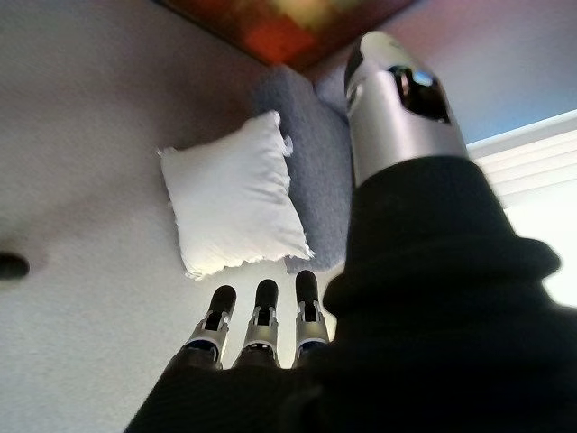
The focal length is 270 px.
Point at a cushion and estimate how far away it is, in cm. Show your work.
Pixel: (237, 216)
Edge pixels: (220, 139), (248, 262)
Size in the image = √((248 - 220)² + (262 - 139)²) = 126 px
True size ≈ 33.2 cm
Depth = focal length · true size / size in the image = 270 · 33.2 / 126 = 71.1 cm
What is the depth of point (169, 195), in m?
0.788
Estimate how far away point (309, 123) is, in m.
0.775
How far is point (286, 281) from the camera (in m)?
1.109
